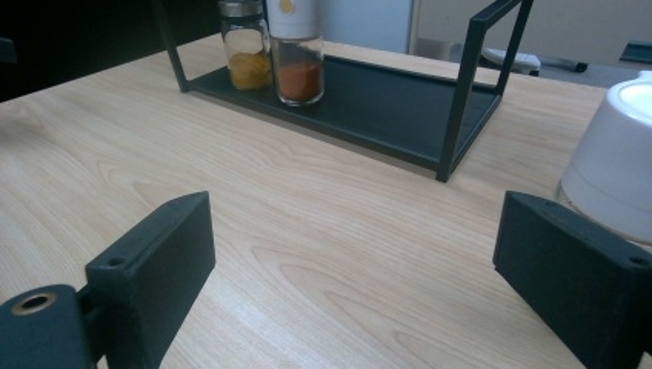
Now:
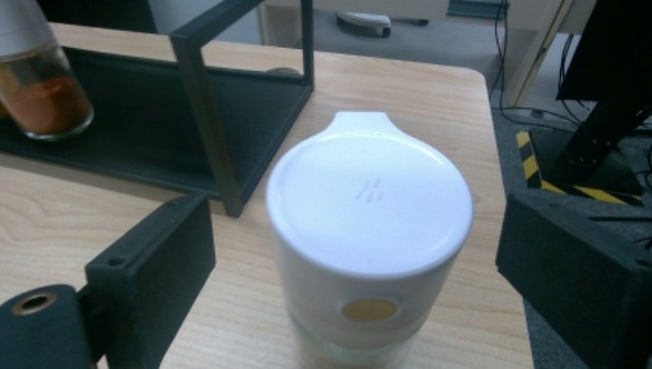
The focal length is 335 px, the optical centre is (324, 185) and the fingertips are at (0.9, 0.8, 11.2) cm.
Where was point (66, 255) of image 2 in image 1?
[313, 181]
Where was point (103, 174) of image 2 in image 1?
[330, 134]
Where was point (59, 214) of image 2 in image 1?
[303, 155]
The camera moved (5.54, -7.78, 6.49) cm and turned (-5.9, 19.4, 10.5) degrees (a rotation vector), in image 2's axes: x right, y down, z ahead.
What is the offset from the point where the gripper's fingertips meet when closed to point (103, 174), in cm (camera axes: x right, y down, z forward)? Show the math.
Same point in image 1: (330, 134)
Lens distortion: small
Without the rotation = (330, 134) rotated by (5.9, -19.4, -10.5) degrees = (198, 104)
Shift in x = 198 - 103 = 95 px
Pixels from centre = 198 - 324 = -126 px
Depth = (focal length × move right - pixels from centre × move ahead) / shift = (335 × 5.54 - (-126) × 6.49) / 95 = (1855.9 - (-817.74)) / 95 = 2673.64 / 95 = 28.1 cm
Right of the camera ≈ -18.7 cm
Down from the camera ≈ -1.0 cm
From the fingertips = (right, down, depth) - fingertips = (-18.7, -1.0, 28.1) - (0.9, 0.8, 11.2) = (-19.6, -1.8, 16.9) cm
Between the fingers? no
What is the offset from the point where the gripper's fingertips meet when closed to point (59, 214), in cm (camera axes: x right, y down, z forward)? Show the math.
Same point in image 1: (303, 155)
Lens distortion: small
Without the rotation = (303, 155) rotated by (5.9, -19.4, -10.5) degrees = (172, 131)
Shift in x = 172 - 59 = 113 px
Pixels from centre = 172 - 324 = -152 px
Depth = (focal length × move right - pixels from centre × move ahead) / shift = (335 × 5.54 - (-152) × 6.49) / 113 = (1855.9 - (-986.48)) / 113 = 2842.38 / 113 = 25.2 cm
Right of the camera ≈ -20.2 cm
Down from the camera ≈ 2.2 cm
From the fingertips = (right, down, depth) - fingertips = (-20.2, 2.2, 25.2) - (0.9, 0.8, 11.2) = (-21.1, 1.4, 14.0) cm
Between the fingers? no
